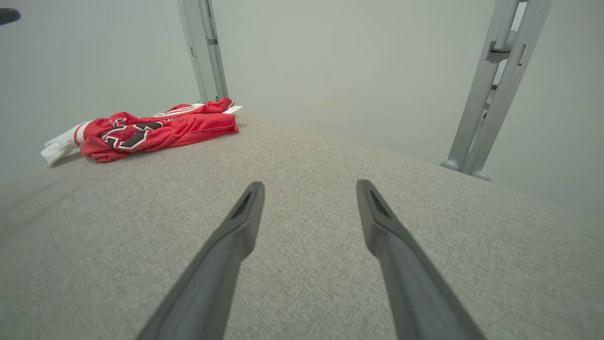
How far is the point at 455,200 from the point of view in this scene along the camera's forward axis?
0.236 metres

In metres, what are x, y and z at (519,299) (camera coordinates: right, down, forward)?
(0.142, 0.084, 0.146)

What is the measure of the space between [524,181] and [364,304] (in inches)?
21.21

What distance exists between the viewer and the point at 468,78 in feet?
1.562

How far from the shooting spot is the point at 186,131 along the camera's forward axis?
371mm

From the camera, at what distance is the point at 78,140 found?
35.6cm

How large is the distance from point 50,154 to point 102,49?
637 mm

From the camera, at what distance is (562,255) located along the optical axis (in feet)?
0.573

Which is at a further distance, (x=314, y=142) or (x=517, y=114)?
(x=517, y=114)

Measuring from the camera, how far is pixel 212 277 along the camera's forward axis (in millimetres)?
64

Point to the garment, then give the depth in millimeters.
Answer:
(151,130), 364 millimeters

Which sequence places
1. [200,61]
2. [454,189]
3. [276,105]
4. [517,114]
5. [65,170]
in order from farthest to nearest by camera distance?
[200,61]
[276,105]
[517,114]
[65,170]
[454,189]

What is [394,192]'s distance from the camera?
246 mm

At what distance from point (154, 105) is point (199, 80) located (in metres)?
0.220

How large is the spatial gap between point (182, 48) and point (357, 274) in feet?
3.598

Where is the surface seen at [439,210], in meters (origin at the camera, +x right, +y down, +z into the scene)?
(0.131, 0.038, 0.222)

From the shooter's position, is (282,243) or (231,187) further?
(231,187)

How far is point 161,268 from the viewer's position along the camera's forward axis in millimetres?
179
